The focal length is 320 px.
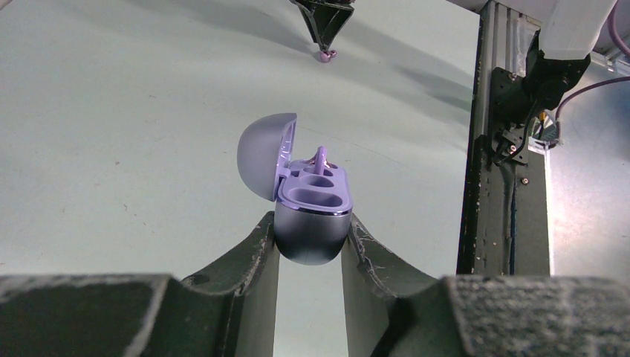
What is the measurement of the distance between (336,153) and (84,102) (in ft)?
1.108

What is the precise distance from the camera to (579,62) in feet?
1.384

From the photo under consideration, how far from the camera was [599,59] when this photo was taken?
2.317 feet

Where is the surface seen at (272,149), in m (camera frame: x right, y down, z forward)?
(-0.016, -0.010, 0.114)

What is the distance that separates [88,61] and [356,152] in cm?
39.2

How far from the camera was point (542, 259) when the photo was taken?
45.6 cm

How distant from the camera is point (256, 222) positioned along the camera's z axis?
0.393 metres

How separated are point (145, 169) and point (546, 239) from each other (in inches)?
22.27

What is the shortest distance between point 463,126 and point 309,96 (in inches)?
10.44

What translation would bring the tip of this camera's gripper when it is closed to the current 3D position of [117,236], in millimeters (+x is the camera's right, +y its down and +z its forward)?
(-220, 45, 204)

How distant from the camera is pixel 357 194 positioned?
44.0cm

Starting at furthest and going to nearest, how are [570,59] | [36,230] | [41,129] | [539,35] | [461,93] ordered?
[461,93] → [539,35] → [570,59] → [41,129] → [36,230]

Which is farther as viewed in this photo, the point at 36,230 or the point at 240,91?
the point at 240,91

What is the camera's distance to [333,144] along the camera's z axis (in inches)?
18.26

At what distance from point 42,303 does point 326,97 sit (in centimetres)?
48.5

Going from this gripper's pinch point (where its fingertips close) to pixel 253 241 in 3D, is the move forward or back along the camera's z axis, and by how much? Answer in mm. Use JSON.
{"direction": "back", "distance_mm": 45}

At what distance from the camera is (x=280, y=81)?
0.489m

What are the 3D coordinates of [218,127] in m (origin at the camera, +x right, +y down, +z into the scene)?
(-0.134, -0.070, 0.434)

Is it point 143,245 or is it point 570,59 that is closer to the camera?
point 143,245

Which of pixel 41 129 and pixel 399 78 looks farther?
pixel 399 78

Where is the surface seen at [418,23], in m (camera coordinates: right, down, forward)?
(0.198, -0.303, 0.621)

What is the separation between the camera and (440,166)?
1.612 ft

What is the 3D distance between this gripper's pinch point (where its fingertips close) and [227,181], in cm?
28.1

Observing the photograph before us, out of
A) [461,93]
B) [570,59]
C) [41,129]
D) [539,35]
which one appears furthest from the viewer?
[461,93]

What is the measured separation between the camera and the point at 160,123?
1.374ft

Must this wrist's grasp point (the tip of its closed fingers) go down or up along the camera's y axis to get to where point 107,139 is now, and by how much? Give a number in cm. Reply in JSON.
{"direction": "up", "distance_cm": 6.8}

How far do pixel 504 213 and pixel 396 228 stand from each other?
0.179 m
